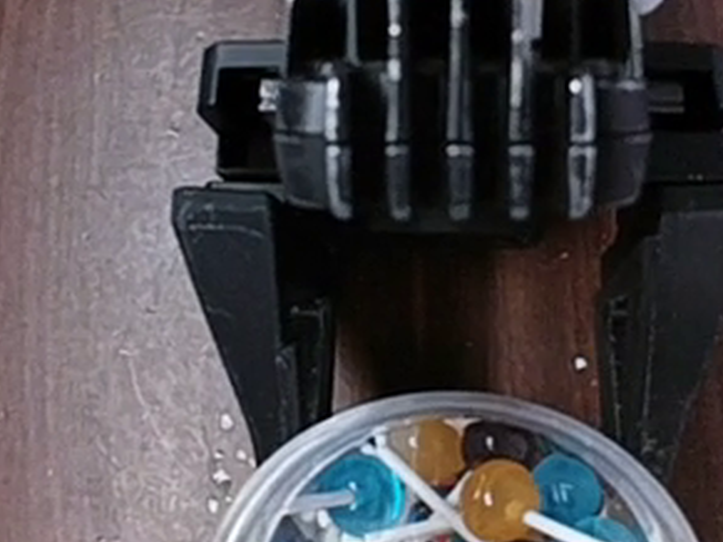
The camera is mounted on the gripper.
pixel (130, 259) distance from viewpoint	9.4 inches
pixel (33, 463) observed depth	9.1 inches
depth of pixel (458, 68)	4.1 inches
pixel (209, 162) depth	9.5 inches
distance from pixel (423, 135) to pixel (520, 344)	4.5 inches
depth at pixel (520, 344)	8.6 inches
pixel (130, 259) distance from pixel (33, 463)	2.6 inches
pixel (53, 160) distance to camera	9.8 inches
